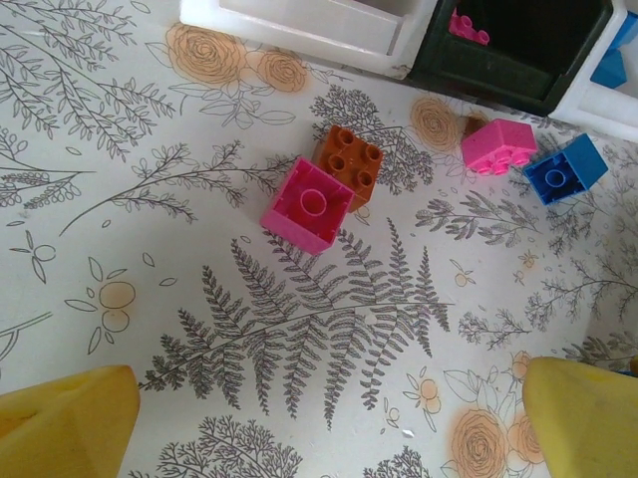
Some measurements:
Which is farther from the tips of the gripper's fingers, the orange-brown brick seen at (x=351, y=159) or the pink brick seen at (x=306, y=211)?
the orange-brown brick
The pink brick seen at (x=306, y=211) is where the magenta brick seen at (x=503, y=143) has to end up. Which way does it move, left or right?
left
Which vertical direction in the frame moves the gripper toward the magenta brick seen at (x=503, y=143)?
up
